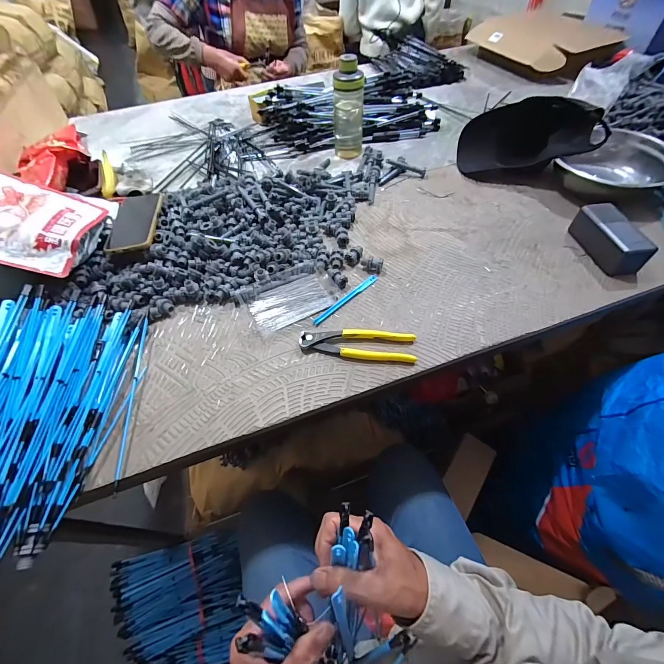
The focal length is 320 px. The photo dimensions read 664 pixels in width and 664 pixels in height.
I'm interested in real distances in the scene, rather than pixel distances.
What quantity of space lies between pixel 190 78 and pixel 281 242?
1857 millimetres

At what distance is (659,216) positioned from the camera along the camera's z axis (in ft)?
1.880

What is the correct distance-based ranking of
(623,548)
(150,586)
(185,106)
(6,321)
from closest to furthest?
1. (6,321)
2. (623,548)
3. (150,586)
4. (185,106)

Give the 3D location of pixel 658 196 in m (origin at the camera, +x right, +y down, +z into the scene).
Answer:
(0.607, -0.251, 0.594)

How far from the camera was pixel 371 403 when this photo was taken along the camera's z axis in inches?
36.01

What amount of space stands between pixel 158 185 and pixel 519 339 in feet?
2.662

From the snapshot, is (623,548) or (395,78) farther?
(395,78)

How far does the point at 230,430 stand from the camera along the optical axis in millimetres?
406

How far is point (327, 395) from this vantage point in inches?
16.78

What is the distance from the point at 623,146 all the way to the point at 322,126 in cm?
63.0

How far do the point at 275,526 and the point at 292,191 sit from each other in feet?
1.973

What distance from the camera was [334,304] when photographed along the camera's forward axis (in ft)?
1.675

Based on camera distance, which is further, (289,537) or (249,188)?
(249,188)

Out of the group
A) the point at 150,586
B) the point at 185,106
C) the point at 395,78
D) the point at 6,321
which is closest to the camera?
the point at 6,321

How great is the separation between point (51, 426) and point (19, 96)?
0.875m

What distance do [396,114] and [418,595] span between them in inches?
36.98

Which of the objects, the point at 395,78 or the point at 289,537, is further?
the point at 395,78

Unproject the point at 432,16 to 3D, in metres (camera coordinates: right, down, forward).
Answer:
(0.478, -1.505, 1.526)

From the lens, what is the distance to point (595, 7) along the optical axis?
3.061 ft

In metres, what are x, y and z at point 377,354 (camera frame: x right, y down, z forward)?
(0.065, 0.032, 0.456)

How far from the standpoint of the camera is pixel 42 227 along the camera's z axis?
491 millimetres

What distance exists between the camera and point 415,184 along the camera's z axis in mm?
705

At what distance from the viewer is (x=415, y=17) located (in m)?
1.498
